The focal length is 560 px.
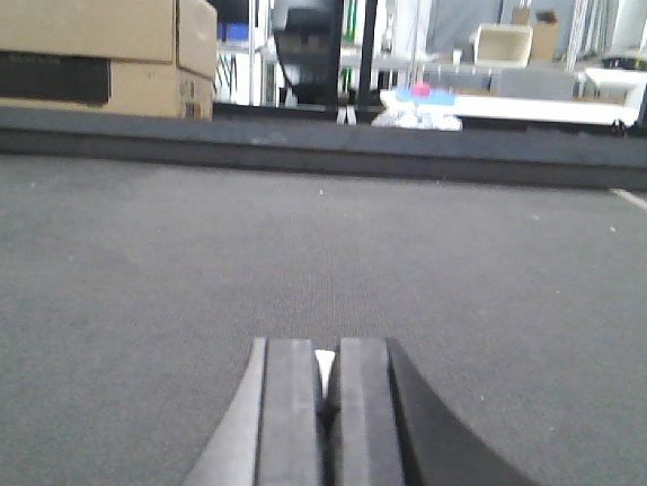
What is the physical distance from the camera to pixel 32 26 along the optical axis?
0.913 m

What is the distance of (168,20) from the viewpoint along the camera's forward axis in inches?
35.26

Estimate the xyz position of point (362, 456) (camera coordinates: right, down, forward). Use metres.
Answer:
(0.006, 0.031, 0.083)

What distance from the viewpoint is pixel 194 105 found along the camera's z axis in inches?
41.62

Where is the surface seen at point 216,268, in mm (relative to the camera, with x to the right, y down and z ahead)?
(-106, 26, 559)

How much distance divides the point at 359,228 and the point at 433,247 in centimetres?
9.9

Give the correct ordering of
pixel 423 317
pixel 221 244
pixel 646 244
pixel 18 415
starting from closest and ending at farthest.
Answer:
pixel 18 415 < pixel 423 317 < pixel 221 244 < pixel 646 244

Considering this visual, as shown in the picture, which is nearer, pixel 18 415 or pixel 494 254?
pixel 18 415

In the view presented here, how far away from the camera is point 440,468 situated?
0.245 feet

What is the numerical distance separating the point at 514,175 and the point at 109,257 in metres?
0.666

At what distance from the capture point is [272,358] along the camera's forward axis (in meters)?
0.103

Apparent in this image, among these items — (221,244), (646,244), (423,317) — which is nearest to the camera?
(423,317)

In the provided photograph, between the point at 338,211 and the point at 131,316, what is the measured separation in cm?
35.2

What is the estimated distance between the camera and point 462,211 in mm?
769

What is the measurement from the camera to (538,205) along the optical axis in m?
0.802

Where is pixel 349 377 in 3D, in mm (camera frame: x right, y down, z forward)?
(5, 24, 99)

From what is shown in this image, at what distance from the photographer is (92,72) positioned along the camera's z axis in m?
0.928

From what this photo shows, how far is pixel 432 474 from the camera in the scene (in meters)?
0.073

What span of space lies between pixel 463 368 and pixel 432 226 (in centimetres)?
31.2

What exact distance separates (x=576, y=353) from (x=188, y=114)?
797mm

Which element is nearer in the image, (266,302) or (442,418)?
(442,418)

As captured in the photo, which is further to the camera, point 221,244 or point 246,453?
point 221,244

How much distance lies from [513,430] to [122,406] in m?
0.247
